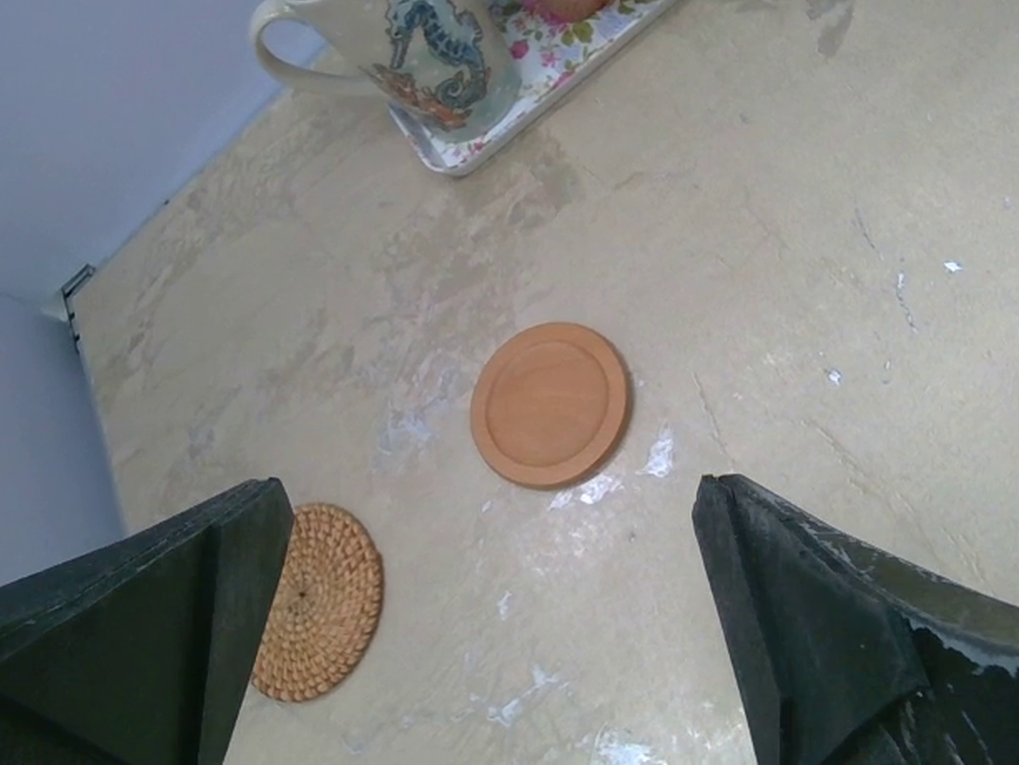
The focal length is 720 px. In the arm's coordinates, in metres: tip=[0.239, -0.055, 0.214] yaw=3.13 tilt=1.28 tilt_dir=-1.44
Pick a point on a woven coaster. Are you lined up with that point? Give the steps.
Woven coaster: at (323, 616)
Where the gripper would land if lowered straight down: (711, 596)
Error right in the picture: about -0.212 m
Error up in the picture: about 0.000 m
Picture right, in the arm's axes = (cos(yaw), sin(yaw)) = (cos(3.13), sin(3.13)) = (-1.000, 0.012)
Picture up, in the arm's axes = (-sin(yaw), cos(yaw)) = (-0.012, -1.000)
Move = error right * picture right + error up * picture up = -0.212 * (-1.000, 0.012) + 0.000 * (-0.012, -1.000) = (0.212, -0.003) m
New position = tip + move = (0.239, -0.055) + (0.212, -0.003) = (0.451, -0.058) m
Length of the move = sqrt(0.212^2 + (-0.003)^2) = 0.212 m
Lined up (within 0.02 m)? 0.212 >= 0.02, so no
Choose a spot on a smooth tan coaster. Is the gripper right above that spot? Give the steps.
Smooth tan coaster: at (549, 416)
Where the gripper would land if lowered straight down: (711, 596)
Error right in the picture: about -0.074 m
Error up in the picture: about 0.093 m
Picture right, in the arm's axes = (cos(yaw), sin(yaw)) = (cos(3.13), sin(3.13)) = (-1.000, 0.012)
Picture up, in the arm's axes = (-sin(yaw), cos(yaw)) = (-0.012, -1.000)
Move = error right * picture right + error up * picture up = -0.074 * (-1.000, 0.012) + 0.093 * (-0.012, -1.000) = (0.073, -0.094) m
New position = tip + move = (0.239, -0.055) + (0.073, -0.094) = (0.312, -0.149) m
Length of the move = sqrt(0.073^2 + (-0.094)^2) = 0.119 m
Lined up (within 0.02 m)? 0.119 >= 0.02, so no
